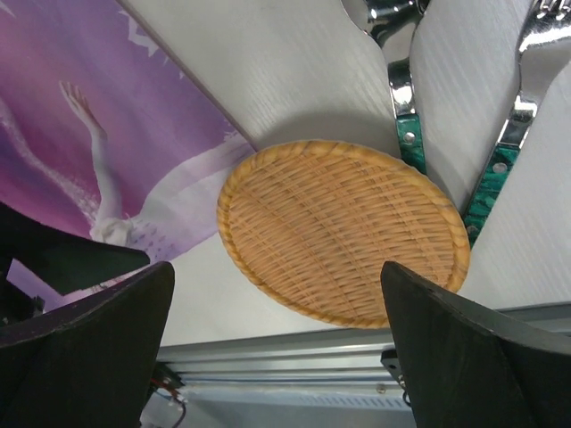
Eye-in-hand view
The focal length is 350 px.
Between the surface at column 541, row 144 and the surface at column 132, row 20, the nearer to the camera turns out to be the surface at column 541, row 144.
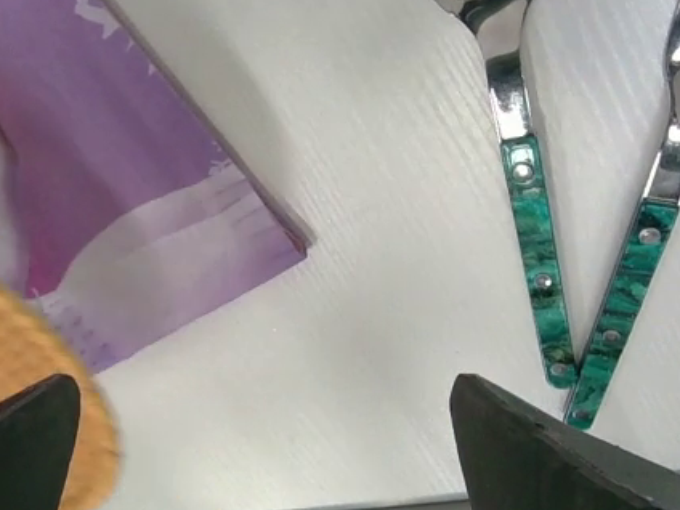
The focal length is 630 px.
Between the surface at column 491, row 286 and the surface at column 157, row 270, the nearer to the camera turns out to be the surface at column 491, row 286.
